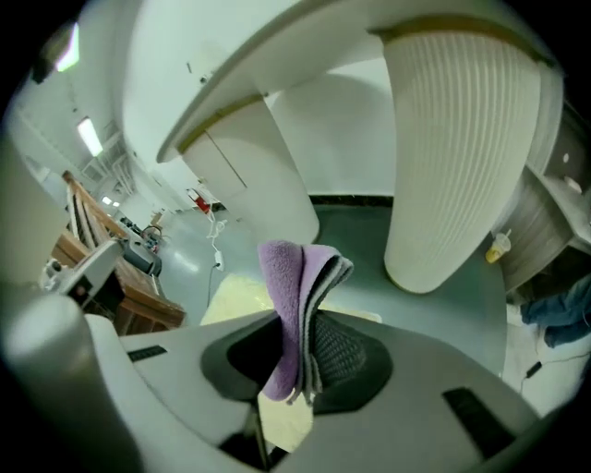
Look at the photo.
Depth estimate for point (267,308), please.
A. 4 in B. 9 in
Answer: B
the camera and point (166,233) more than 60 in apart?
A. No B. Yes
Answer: B
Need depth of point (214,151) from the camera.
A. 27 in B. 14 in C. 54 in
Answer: B
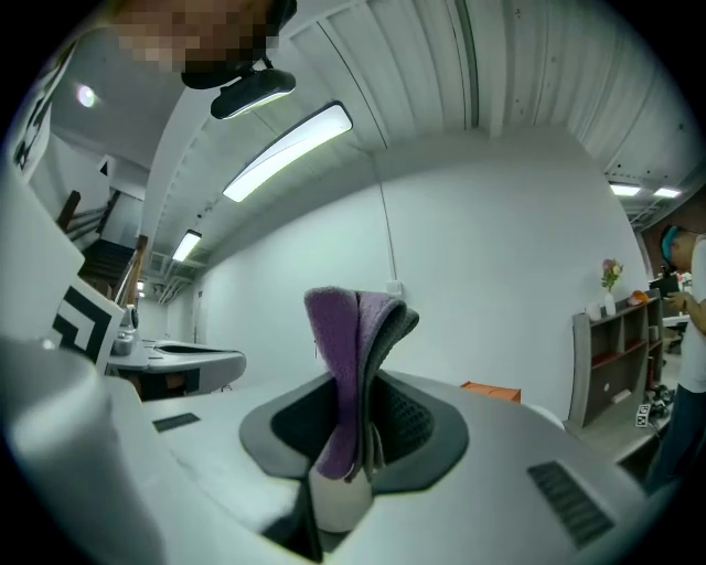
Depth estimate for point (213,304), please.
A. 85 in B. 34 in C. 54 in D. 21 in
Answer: A
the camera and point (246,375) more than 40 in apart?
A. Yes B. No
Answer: A
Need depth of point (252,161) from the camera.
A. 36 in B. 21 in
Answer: A
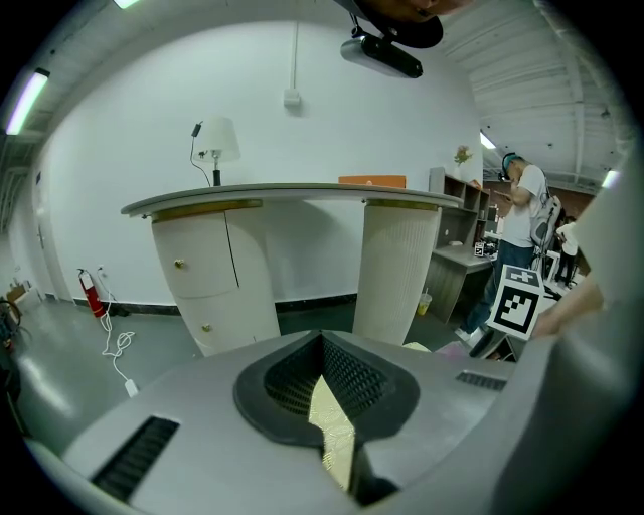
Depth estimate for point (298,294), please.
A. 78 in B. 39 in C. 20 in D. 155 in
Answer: B
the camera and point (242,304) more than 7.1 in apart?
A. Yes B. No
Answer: A
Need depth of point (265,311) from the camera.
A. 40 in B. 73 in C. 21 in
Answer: C
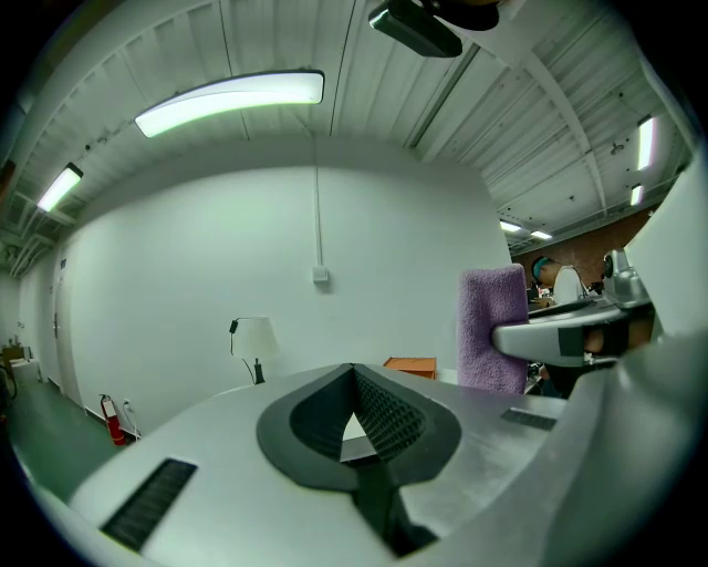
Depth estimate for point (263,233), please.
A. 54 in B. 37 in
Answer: B
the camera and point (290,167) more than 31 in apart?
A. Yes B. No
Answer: A
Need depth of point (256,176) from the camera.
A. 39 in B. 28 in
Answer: A
